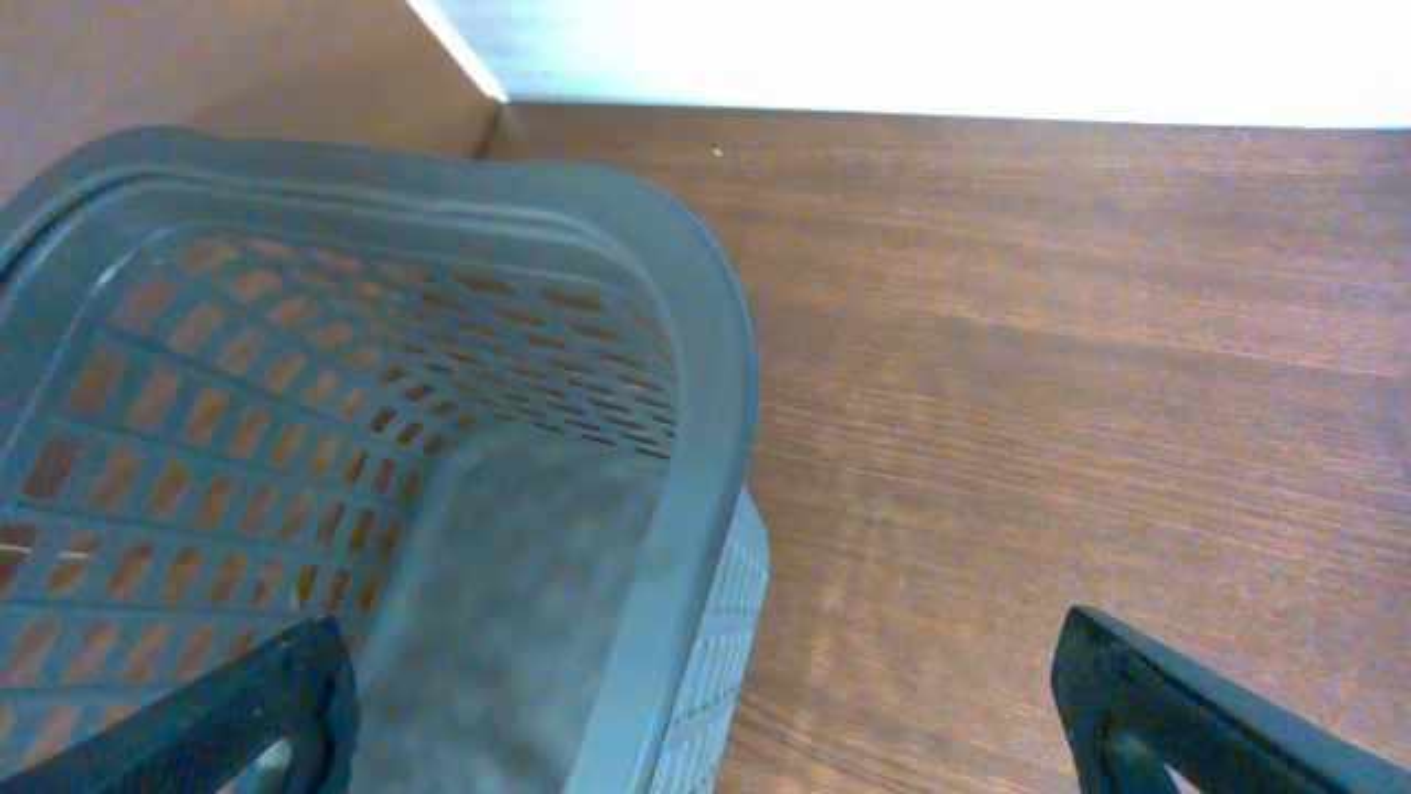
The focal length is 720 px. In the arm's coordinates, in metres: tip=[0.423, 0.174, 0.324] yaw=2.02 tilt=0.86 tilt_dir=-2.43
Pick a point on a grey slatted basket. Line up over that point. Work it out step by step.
Grey slatted basket: pixel (664, 290)
Spot straight below the gripper: (881, 666)
Error right in the picture ≈ -0.024 m
Error up in the picture ≈ 0.082 m
Picture right, in the arm's axes = (cos(yaw), sin(yaw)) = (cos(2.02), sin(2.02)) = (-0.434, 0.901)
Picture up, in the arm's axes = (-sin(yaw), cos(yaw)) = (-0.901, -0.434)
Move = error right · picture right + error up · picture up = -0.024 · (-0.434, 0.901) + 0.082 · (-0.901, -0.434) = (-0.063, -0.057) m
Target = tip + move = (0.423, 0.174) + (-0.063, -0.057) = (0.360, 0.117) m
Distance to move = √((-0.063)² + (-0.057)²) = 0.085 m
Lined up already (within 0.02 m)? 0.085 ≥ 0.02, so no
